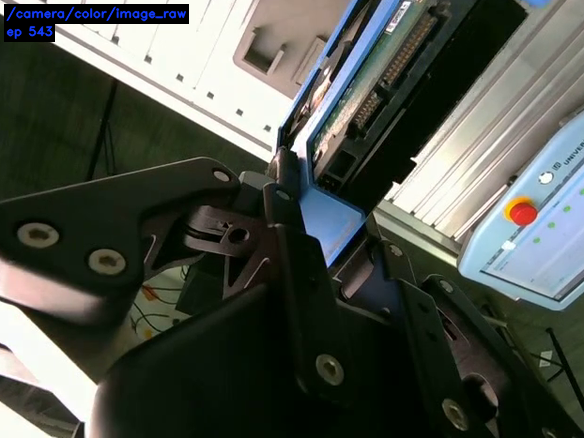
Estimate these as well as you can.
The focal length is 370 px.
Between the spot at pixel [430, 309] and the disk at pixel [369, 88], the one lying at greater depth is the disk at pixel [369, 88].
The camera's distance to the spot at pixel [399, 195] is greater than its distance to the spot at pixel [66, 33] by 0.102 m.
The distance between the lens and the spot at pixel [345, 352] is 0.072 m.
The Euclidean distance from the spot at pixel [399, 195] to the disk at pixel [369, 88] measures 0.412 m.
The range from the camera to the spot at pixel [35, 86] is 1.226 m.
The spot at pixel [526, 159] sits 0.484 m from the camera.
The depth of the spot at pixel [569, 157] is 0.438 m.
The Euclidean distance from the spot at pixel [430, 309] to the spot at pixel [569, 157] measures 0.461 m.
